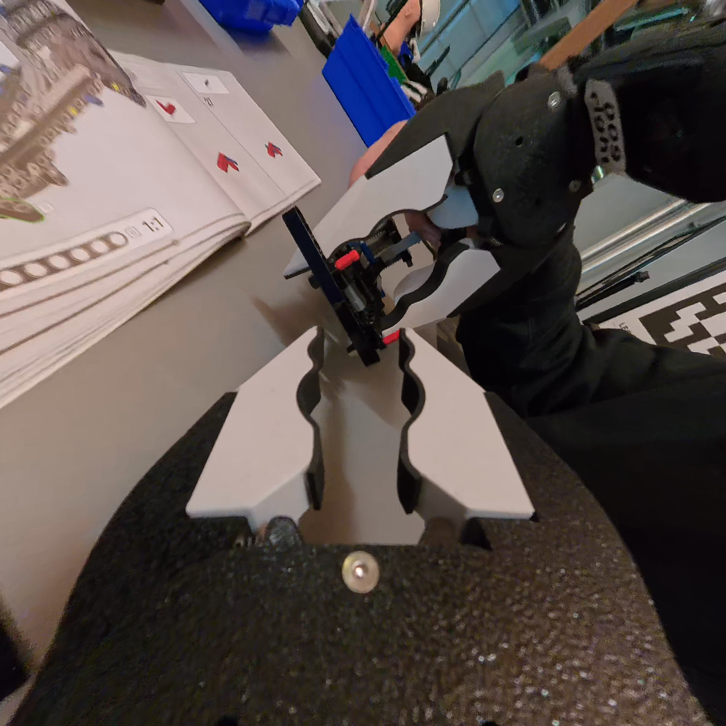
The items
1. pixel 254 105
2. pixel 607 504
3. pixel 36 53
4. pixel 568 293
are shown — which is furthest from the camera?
pixel 254 105

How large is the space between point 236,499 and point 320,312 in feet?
0.633

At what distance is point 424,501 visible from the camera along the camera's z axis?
0.071m

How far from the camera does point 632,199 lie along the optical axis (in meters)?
3.020

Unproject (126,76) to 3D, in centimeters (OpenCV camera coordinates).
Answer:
(-12.1, -14.6, 15.5)

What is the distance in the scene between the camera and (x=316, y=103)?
0.496 m

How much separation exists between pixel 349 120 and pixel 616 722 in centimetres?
81.1

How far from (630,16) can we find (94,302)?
184.07 inches

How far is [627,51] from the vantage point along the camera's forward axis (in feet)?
0.373

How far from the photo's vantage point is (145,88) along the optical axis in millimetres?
201

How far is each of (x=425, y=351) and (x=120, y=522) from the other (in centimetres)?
9.7

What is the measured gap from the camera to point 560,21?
11.598ft

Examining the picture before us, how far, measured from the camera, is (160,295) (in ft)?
0.495

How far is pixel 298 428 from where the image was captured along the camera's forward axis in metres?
0.082

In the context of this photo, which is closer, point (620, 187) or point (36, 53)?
point (36, 53)

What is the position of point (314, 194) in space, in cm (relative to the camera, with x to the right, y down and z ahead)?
(-5.3, -18.3, 33.2)

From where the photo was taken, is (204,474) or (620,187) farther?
(620,187)

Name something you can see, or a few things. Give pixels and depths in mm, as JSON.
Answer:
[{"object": "frame assembly", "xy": [361, 286], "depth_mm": 204}, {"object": "grey table", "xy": [118, 393], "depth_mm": 120}]
